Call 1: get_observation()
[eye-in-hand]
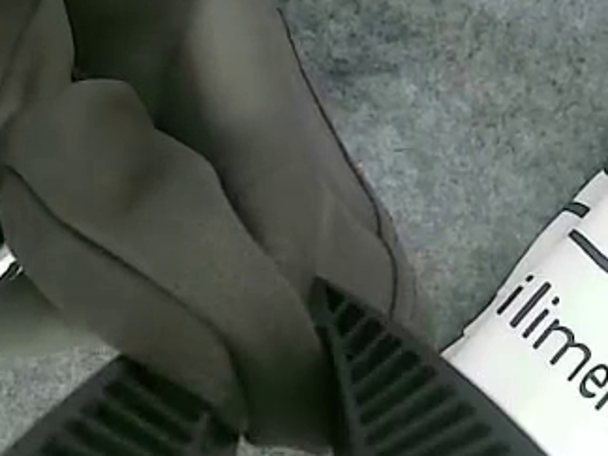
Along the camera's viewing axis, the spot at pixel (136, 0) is 241 millimetres out.
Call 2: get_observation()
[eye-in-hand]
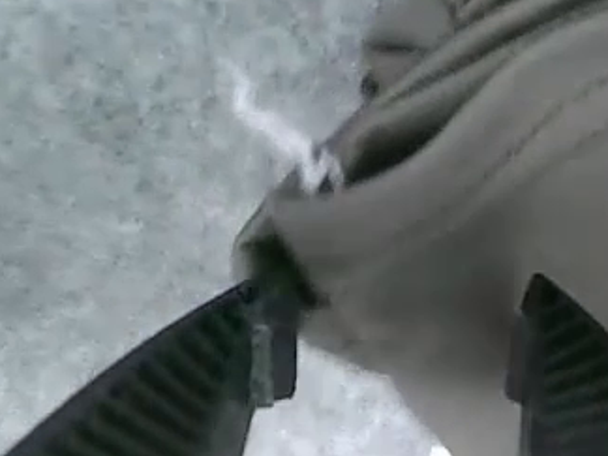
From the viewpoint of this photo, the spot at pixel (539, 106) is 131 millimetres away.
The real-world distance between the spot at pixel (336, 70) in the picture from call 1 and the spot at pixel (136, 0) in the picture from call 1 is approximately 72 millimetres.
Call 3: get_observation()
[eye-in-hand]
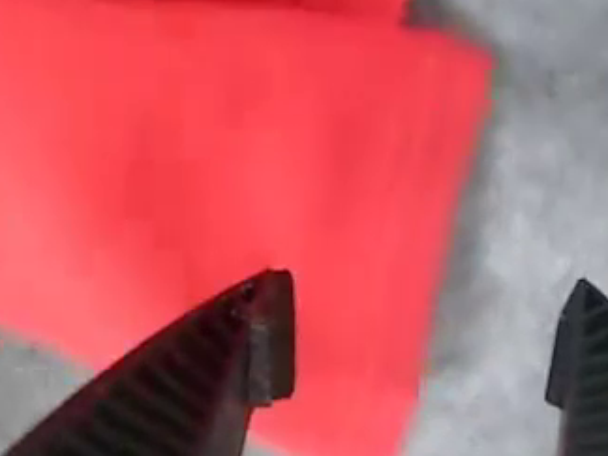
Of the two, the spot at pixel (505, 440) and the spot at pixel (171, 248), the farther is the spot at pixel (505, 440).
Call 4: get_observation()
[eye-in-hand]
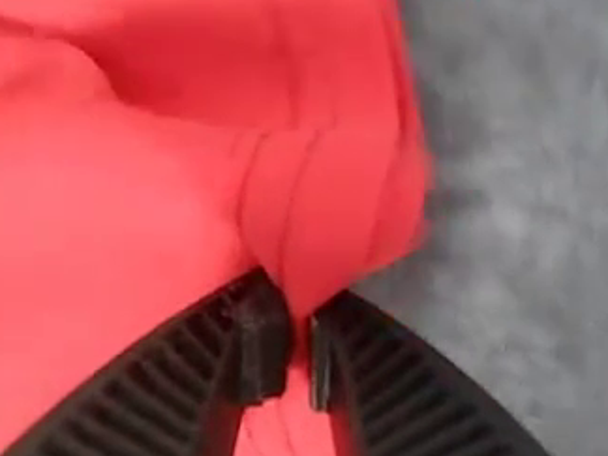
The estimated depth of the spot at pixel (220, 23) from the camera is 142 millimetres.
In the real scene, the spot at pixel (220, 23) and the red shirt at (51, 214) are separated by 44 millimetres, point to point.
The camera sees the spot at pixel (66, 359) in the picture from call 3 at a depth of 213 millimetres.
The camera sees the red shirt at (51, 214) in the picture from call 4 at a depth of 150 millimetres.
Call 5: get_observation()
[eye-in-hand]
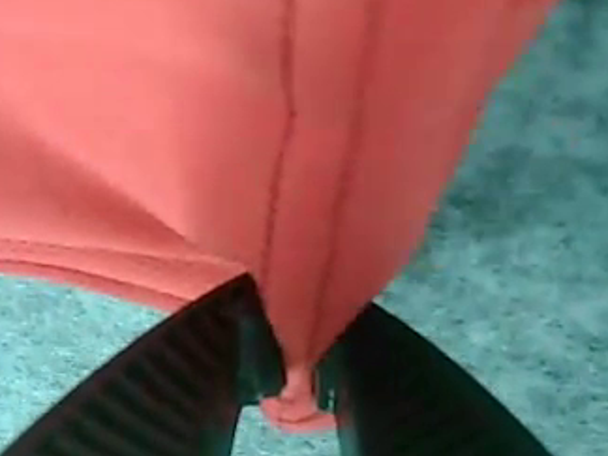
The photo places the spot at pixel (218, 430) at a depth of 106 millimetres.
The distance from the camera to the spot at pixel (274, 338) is 124 millimetres.
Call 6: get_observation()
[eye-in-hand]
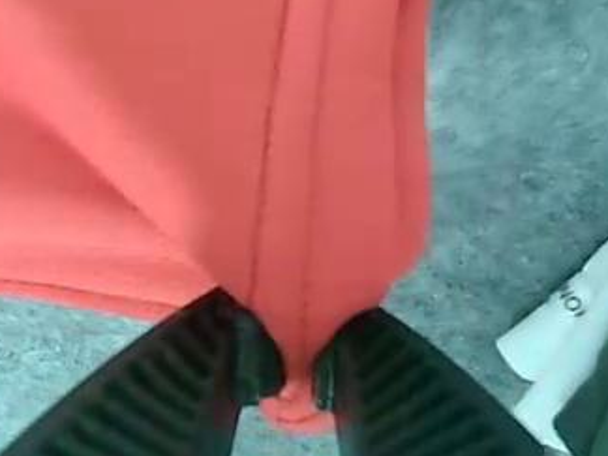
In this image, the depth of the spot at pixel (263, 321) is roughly 130 millimetres.
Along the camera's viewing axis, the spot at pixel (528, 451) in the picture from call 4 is 94 millimetres out.
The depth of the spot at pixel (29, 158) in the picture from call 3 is 177 millimetres.
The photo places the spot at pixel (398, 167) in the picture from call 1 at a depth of 289 millimetres.
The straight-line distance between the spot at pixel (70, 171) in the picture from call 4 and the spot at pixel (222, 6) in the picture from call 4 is 38 millimetres.
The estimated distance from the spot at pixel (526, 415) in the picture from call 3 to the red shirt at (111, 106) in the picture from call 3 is 124 millimetres.
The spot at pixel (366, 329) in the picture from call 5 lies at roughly 121 millimetres from the camera.
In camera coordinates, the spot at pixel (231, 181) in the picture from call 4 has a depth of 146 millimetres.
